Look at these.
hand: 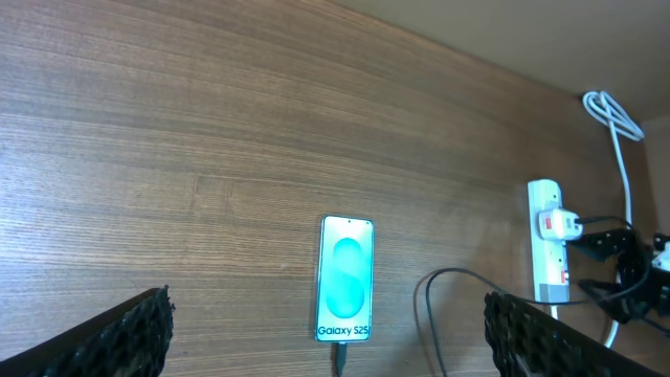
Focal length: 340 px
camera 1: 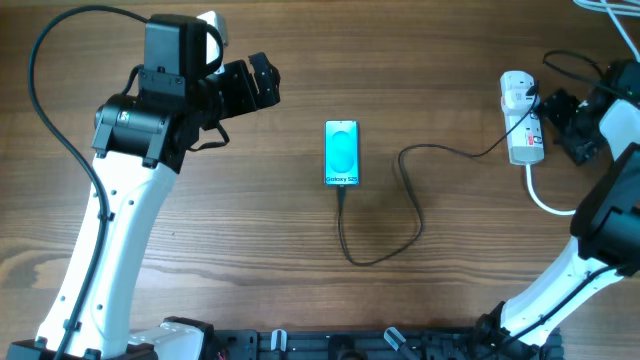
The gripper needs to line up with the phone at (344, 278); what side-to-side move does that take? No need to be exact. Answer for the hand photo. Right 11 mm.
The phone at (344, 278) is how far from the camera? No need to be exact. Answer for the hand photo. 407 mm.
